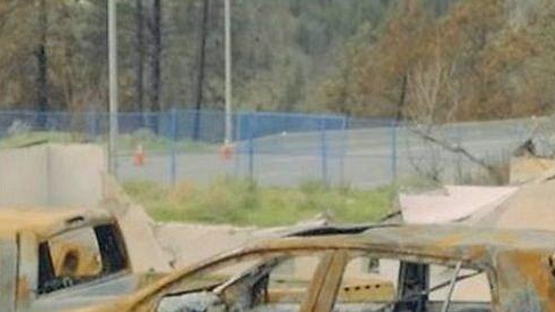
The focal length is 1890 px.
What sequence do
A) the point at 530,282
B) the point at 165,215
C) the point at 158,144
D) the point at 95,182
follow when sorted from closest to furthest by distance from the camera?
1. the point at 530,282
2. the point at 95,182
3. the point at 165,215
4. the point at 158,144

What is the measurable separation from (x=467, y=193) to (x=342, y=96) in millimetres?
56122

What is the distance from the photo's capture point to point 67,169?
24079 mm

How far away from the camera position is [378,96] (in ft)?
234

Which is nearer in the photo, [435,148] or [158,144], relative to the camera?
[435,148]

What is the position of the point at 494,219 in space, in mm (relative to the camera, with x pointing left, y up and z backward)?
(-1843, -539, -16008)

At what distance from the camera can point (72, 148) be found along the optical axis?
24201 mm

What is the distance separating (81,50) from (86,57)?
394mm

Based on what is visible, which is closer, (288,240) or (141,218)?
(288,240)

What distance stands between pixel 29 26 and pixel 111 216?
5164cm

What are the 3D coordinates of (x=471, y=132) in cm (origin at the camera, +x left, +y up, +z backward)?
(-459, 55, -4458)

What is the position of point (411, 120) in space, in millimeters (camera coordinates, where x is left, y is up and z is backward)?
(-3530, 944, -49501)

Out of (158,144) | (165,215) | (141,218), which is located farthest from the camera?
(158,144)

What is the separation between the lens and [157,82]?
207ft

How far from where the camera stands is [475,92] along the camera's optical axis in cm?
6127

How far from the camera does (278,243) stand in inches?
367

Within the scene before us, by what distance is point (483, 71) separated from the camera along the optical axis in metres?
61.2

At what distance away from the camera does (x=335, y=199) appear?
37.3 m

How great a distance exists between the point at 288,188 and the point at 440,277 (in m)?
29.9

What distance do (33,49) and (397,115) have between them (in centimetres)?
1365

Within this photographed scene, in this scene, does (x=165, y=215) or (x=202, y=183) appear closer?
(x=165, y=215)

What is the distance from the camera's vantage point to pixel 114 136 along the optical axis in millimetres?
32432

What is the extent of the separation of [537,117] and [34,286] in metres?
28.1
